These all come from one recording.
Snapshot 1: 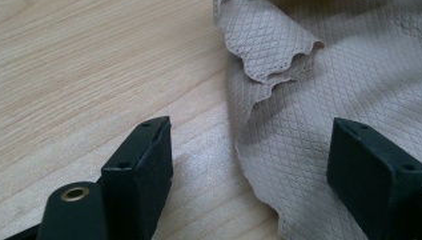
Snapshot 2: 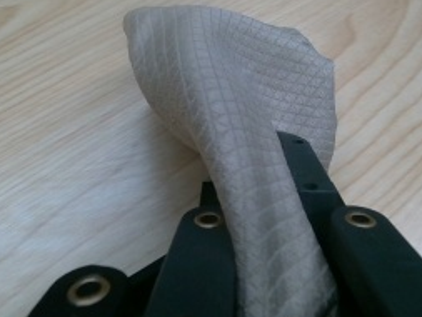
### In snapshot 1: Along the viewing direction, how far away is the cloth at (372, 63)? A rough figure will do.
5 inches

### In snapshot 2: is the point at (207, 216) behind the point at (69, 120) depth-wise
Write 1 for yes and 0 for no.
0

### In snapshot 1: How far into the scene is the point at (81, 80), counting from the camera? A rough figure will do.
5 inches

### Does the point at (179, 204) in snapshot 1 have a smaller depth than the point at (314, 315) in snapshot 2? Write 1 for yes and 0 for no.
0

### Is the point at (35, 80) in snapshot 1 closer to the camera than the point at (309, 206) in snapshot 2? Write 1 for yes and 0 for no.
0

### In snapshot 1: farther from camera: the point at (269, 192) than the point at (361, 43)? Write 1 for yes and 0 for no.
0

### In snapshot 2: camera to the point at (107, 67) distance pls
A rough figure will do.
6 inches

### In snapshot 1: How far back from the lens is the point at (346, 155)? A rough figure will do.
3 inches

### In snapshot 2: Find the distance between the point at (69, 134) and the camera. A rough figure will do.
6 inches

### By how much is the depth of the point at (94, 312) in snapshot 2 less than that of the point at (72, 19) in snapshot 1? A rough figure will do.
4 inches

